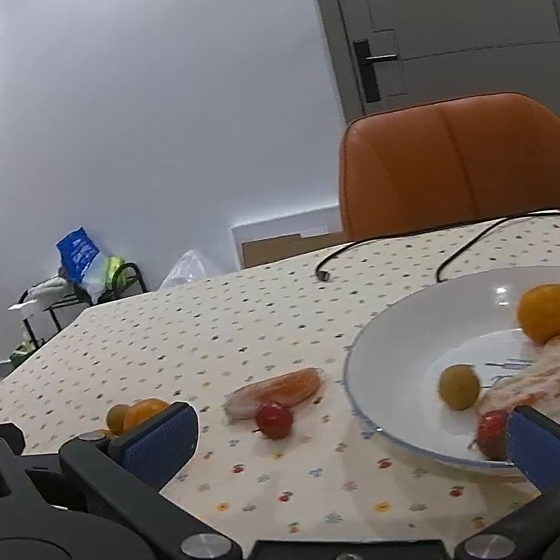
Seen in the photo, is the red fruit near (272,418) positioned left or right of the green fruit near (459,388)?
Left.
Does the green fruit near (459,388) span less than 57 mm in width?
Yes.
